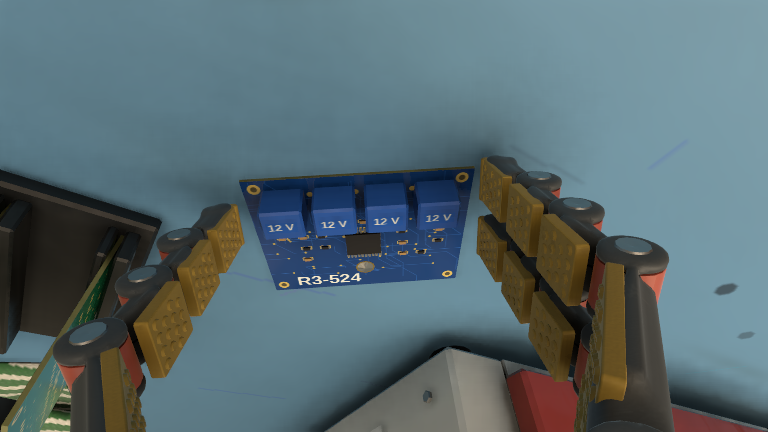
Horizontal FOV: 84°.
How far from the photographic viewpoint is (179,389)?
321 millimetres

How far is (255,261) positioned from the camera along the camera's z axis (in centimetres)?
21.8

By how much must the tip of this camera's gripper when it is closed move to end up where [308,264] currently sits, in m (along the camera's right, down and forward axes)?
(-0.030, 0.021, 0.052)

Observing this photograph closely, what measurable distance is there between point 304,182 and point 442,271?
0.315 feet

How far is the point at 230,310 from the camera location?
249 millimetres

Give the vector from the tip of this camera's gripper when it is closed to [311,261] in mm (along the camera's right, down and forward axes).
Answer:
(-28, 19, 51)

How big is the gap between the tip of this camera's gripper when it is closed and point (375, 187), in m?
0.022

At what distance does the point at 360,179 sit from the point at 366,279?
0.240 ft

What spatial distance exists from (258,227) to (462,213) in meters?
0.096

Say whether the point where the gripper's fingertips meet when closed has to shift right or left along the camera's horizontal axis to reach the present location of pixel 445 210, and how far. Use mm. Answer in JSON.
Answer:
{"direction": "right", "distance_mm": 35}

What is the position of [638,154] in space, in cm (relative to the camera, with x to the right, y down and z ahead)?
(11.1, -2.7, 18.4)

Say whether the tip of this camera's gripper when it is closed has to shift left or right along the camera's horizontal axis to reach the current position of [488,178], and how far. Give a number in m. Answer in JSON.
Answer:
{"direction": "right", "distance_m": 0.050}

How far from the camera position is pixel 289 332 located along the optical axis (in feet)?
0.893

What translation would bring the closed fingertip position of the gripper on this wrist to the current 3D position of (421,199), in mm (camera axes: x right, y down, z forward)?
(25, -11, 7)

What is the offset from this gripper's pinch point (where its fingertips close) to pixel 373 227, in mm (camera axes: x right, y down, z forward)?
(5, 0, 13)

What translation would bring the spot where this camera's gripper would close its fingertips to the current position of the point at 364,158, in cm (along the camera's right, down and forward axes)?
(0.1, -2.8, 0.7)

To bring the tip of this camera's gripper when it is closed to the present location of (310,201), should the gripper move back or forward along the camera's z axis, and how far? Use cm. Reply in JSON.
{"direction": "forward", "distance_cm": 2.0}

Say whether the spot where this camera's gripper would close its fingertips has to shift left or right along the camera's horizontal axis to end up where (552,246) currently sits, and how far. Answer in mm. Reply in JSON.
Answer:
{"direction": "right", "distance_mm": 54}

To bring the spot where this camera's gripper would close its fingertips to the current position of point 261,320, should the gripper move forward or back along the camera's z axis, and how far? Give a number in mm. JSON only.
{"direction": "forward", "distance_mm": 91}

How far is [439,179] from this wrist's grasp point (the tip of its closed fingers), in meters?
0.042
